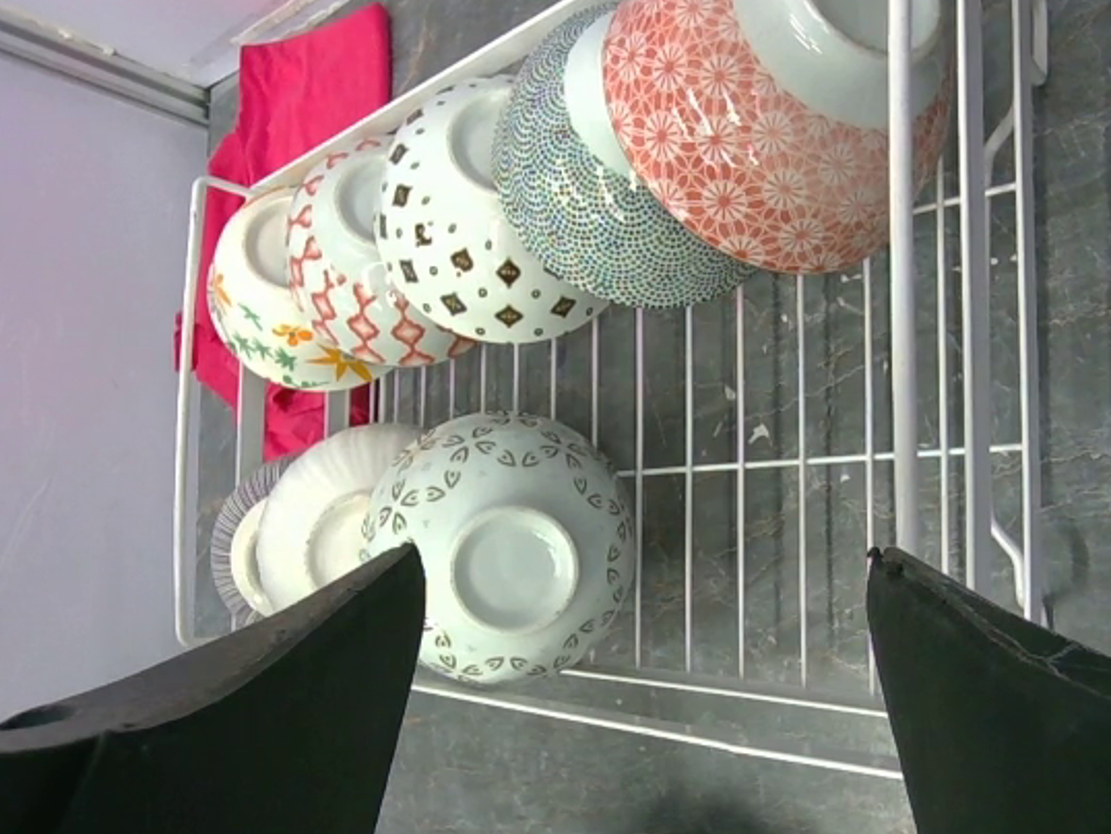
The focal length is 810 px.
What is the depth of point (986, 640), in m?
0.098
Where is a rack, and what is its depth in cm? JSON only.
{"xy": [779, 341], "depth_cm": 35.9}
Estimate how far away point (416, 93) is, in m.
0.340
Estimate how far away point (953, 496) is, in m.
0.309
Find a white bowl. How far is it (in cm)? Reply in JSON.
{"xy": [356, 310], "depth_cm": 36.4}
